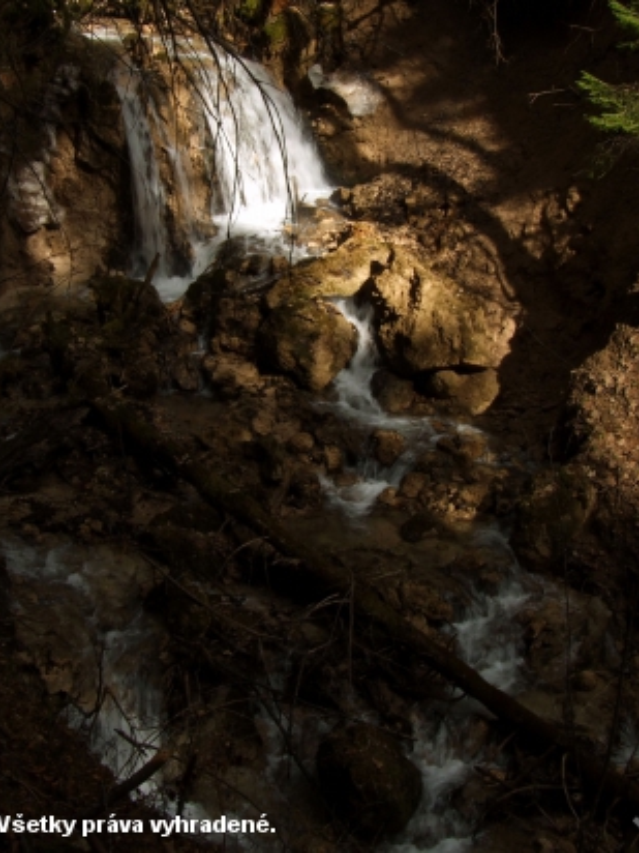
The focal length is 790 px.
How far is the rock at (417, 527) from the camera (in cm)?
657.4
